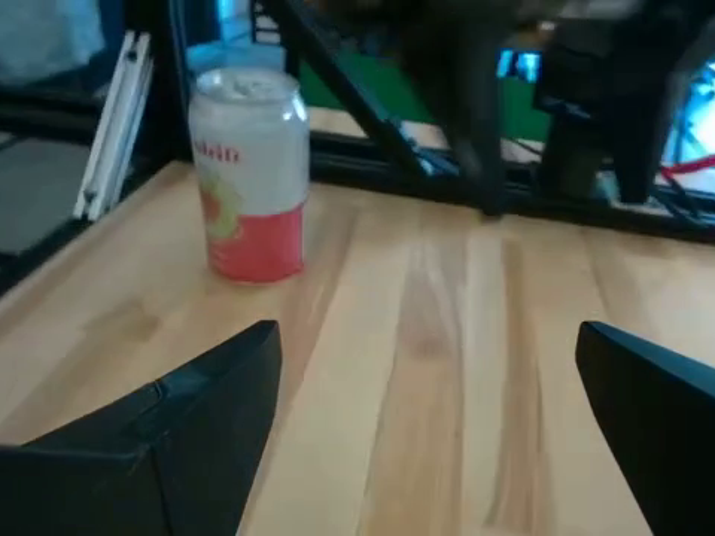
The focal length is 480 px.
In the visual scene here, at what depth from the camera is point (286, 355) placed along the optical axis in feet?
0.904

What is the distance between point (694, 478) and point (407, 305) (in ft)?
0.810

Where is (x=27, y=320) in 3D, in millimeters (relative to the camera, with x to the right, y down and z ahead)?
(-184, 30, 286)

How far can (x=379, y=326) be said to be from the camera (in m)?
0.298

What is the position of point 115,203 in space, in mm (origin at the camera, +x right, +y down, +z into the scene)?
(-186, -50, 390)

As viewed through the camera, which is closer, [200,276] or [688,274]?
[200,276]

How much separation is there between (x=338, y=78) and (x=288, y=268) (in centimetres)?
16.9

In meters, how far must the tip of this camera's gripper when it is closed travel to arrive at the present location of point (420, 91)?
0.111

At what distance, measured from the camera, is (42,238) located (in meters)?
0.349

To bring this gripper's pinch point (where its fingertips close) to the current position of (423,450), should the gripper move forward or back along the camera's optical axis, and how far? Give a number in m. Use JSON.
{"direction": "forward", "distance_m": 0.123}

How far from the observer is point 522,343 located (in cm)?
29.2

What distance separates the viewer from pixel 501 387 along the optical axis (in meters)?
0.264

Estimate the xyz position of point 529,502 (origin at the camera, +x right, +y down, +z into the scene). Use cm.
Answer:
(7.8, 10.6, 21.2)

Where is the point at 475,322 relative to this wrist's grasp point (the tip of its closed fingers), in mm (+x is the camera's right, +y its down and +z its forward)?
(57, 17, 197)

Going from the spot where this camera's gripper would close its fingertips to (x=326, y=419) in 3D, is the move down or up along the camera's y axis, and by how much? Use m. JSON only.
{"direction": "down", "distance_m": 0.057}

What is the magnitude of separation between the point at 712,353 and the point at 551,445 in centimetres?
14.8

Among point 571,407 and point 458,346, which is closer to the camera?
point 571,407

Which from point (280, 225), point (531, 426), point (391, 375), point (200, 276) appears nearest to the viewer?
point (531, 426)

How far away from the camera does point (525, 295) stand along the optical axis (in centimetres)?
33.1

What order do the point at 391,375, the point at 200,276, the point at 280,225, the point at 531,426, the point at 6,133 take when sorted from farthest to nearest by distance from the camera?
the point at 6,133 → the point at 200,276 → the point at 280,225 → the point at 391,375 → the point at 531,426

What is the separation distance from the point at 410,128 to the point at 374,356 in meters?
0.358

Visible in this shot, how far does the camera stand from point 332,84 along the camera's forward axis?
1.288 feet

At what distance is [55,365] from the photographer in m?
0.262

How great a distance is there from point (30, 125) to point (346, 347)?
1.313 ft

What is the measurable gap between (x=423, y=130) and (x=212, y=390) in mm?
527

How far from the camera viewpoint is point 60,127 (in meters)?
0.471

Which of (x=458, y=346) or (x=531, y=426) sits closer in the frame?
(x=531, y=426)
